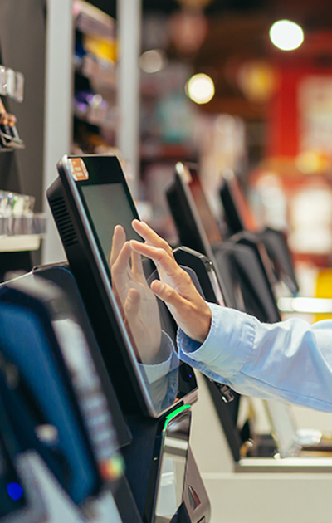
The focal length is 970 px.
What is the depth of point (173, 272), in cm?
129.8
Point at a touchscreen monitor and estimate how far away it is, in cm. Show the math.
Location: (119, 285)
Edges: (72, 158), (162, 412)
Size in the image = sqrt((162 - 72)^2 + (412 - 158)^2) = 269 px
Physical size: about 34.3 cm
Depth = focal length * physical size / size in the image = 970 * 34.3 / 269 = 123.7 cm
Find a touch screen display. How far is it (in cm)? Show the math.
Location: (134, 292)
Edges: (100, 184), (171, 403)
Size in the image = sqrt((171 - 100)^2 + (403 - 184)^2) = 230 px
Physical size: about 30.2 cm
Depth = focal length * physical size / size in the image = 970 * 30.2 / 230 = 127.4 cm
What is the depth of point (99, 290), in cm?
121.0
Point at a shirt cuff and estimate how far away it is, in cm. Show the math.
Location: (221, 344)
Edges: (195, 367), (251, 316)
Size in the image = sqrt((251 - 195)^2 + (367 - 316)^2) = 76 px
Physical size: about 10.8 cm
Depth = focal length * physical size / size in the image = 970 * 10.8 / 76 = 137.8 cm
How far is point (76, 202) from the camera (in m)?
1.20
